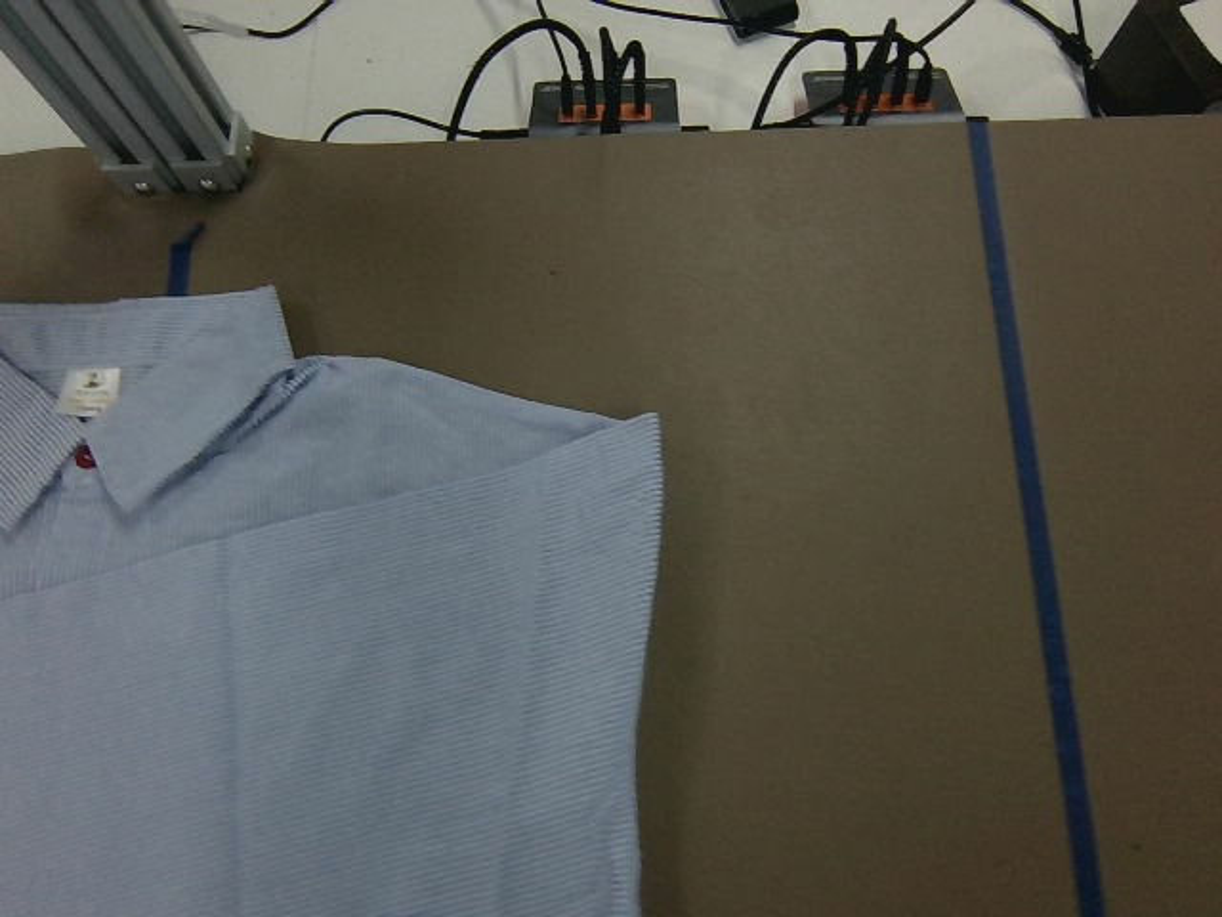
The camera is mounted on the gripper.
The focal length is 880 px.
Question: Which horizontal direction does the shirt located at (325, 606) take toward the small white label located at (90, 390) in this image, right or left?
Answer: left

Question: Quick one: in the image, is the shirt located at (325, 606) down or up from the small white label?
Answer: down

Question: Is the small white label more than 5 centimeters in width?
Answer: no

